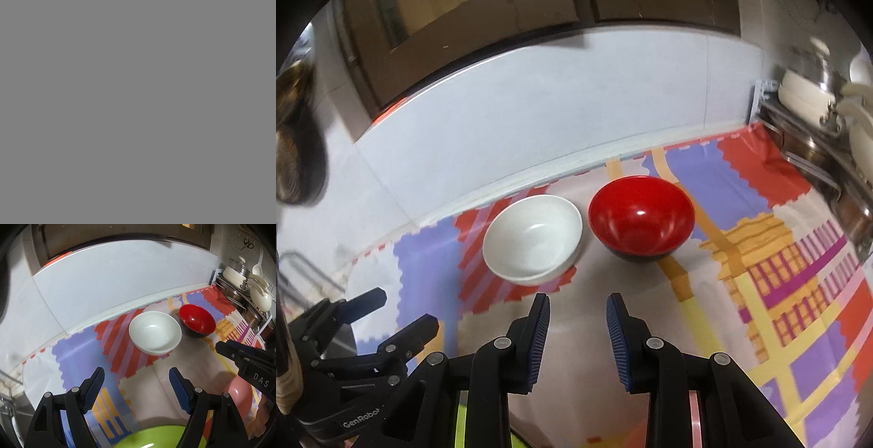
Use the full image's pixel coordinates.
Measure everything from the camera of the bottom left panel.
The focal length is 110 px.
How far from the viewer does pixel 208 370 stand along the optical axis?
23.4 centimetres

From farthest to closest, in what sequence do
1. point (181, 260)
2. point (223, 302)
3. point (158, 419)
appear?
point (223, 302) → point (181, 260) → point (158, 419)

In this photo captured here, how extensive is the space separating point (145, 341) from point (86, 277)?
22.1 cm

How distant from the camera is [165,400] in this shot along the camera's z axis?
204 mm

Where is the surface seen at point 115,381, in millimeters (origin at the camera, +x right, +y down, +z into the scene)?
(-51, 96, 235)

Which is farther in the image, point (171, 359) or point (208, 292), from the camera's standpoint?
point (208, 292)

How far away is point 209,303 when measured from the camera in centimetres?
40.9

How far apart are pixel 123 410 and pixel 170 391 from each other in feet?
0.376

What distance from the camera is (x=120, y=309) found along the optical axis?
31.0cm

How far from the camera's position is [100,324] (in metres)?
0.294

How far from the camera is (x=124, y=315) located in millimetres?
316

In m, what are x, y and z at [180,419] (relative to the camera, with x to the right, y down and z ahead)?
(0.097, 0.176, 0.174)

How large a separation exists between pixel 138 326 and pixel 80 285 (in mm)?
184

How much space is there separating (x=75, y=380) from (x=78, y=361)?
54 millimetres

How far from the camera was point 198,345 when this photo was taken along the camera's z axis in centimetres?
27.8

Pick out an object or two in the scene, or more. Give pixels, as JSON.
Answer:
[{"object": "green plate", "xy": [152, 438]}]

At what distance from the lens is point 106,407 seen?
19.9 centimetres

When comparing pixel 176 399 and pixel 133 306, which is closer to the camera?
pixel 176 399
